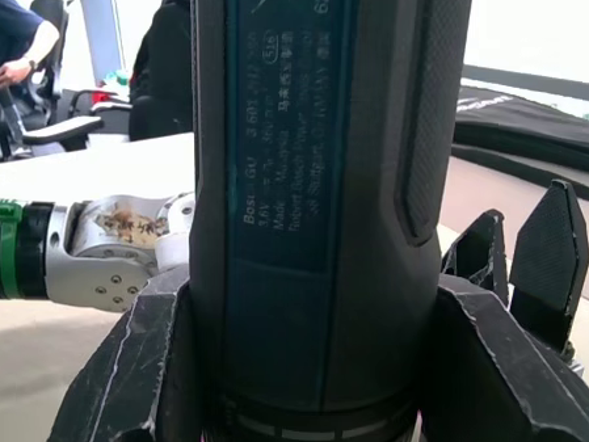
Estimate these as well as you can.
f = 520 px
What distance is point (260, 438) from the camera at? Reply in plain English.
The distance from the camera to point (260, 438) is 77 millimetres.
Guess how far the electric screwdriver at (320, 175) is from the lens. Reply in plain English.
The distance between the camera and the electric screwdriver at (320, 175) comes out to 62 millimetres.
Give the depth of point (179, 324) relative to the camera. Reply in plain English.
The range from the camera to point (179, 324) is 73 millimetres.
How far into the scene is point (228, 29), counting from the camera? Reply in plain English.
The distance from the camera to point (228, 29) is 61 millimetres.
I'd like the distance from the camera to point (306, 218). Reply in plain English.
Along the camera's viewing axis, point (306, 218) is 64 millimetres out.
